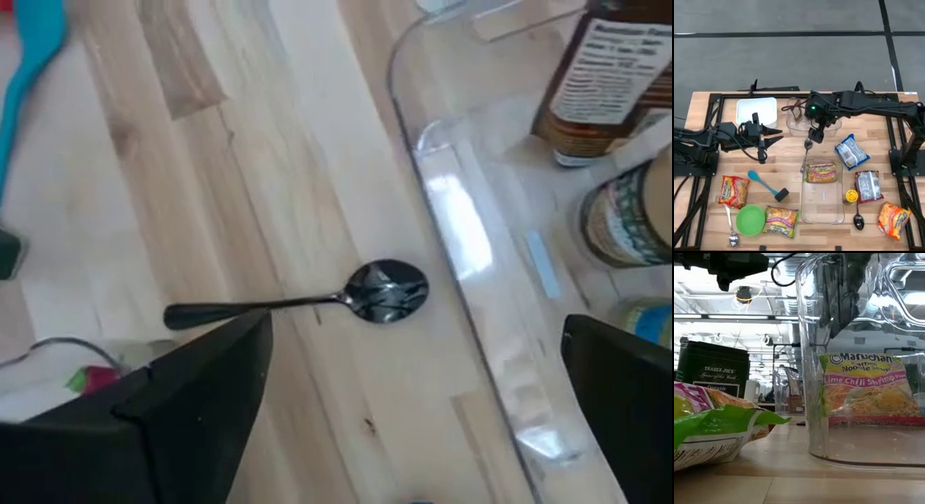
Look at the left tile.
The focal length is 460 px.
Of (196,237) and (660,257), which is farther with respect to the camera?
(196,237)

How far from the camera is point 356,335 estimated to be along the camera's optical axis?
0.290 metres

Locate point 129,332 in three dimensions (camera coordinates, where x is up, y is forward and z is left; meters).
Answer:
(-0.053, 0.310, 0.134)

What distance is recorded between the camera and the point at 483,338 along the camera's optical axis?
0.915 feet

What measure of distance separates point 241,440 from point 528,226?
242mm

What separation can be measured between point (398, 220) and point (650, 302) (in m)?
0.152

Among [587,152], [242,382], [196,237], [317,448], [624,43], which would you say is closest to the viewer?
[242,382]

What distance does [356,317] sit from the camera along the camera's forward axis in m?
0.291

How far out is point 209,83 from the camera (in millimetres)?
318

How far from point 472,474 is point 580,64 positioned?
0.775 feet

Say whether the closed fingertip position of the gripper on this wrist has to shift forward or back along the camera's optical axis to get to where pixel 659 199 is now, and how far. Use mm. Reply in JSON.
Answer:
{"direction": "forward", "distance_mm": 69}

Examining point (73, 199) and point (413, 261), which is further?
point (73, 199)

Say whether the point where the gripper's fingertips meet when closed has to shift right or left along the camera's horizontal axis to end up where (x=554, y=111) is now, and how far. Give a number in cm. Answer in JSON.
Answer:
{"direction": "right", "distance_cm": 9.5}

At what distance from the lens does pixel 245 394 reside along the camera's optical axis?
0.093 metres

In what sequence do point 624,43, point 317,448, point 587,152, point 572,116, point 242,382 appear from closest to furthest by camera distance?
point 242,382 → point 624,43 → point 572,116 → point 587,152 → point 317,448

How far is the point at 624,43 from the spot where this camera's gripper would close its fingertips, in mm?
167

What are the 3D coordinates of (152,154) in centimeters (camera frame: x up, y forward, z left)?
(6.5, 31.8, 12.3)

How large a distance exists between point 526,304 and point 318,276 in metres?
0.133

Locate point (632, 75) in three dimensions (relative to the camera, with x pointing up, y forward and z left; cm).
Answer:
(8.2, 19.7, -13.6)

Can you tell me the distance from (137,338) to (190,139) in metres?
0.136

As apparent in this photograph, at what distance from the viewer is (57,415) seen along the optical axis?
64mm

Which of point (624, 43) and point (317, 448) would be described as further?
point (317, 448)

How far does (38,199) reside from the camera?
12.84 inches

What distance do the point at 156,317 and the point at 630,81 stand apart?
0.991 ft

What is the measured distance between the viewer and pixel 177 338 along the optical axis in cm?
30.5

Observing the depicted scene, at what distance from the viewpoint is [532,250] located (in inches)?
10.99

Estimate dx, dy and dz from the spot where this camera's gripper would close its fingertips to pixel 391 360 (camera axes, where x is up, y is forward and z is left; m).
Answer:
(-0.049, 0.178, -0.015)
